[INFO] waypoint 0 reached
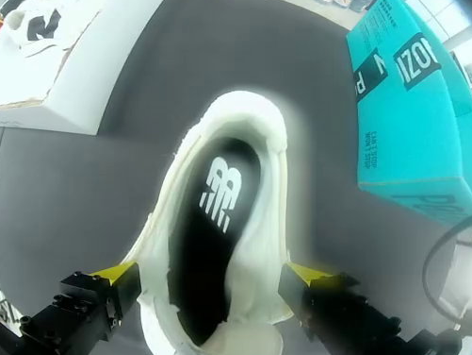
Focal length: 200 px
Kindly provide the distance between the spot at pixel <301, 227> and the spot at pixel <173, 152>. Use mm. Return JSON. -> {"answer_mm": 166}
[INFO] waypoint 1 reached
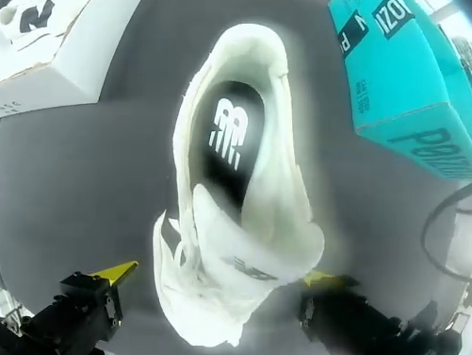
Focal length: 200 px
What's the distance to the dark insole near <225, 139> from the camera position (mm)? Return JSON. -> {"answer_mm": 167}
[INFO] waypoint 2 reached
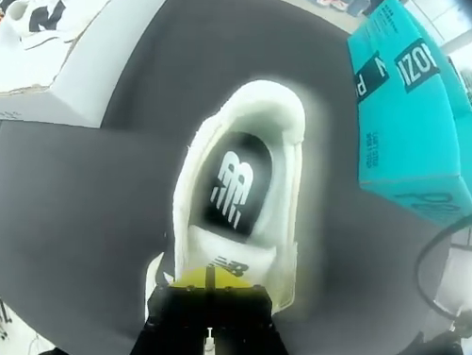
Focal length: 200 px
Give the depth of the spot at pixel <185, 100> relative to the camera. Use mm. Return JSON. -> {"answer_mm": 207}
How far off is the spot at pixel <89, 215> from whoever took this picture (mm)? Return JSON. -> {"answer_mm": 177}
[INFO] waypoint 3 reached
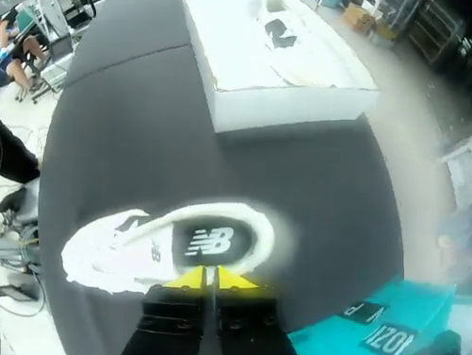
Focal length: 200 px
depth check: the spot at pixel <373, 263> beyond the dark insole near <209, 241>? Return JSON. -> {"answer": true}
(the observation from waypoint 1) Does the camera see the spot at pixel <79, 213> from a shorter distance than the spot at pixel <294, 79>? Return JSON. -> {"answer": true}
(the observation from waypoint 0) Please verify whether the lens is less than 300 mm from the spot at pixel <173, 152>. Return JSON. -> {"answer": true}
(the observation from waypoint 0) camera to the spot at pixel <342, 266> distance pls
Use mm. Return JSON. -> {"answer_mm": 219}
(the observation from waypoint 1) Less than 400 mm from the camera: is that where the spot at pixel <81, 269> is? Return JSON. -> {"answer": true}
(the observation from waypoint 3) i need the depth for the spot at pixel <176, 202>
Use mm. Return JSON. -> {"answer_mm": 271}
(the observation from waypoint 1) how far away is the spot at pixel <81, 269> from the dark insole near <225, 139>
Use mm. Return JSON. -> {"answer_mm": 240}
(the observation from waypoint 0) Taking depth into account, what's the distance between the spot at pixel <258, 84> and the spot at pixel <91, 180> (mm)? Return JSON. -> {"answer_mm": 229}
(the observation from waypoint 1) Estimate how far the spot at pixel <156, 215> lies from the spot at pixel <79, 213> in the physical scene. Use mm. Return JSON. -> {"answer_mm": 104}
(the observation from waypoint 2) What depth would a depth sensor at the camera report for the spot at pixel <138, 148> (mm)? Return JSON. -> {"answer_mm": 193}
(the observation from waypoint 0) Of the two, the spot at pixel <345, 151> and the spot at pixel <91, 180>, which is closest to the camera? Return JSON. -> {"answer": "spot at pixel <91, 180>"}
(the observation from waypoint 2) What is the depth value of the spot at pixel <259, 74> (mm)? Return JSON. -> {"answer_mm": 226}
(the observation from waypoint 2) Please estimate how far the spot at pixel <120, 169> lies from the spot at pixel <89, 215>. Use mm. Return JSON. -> {"answer_mm": 65}
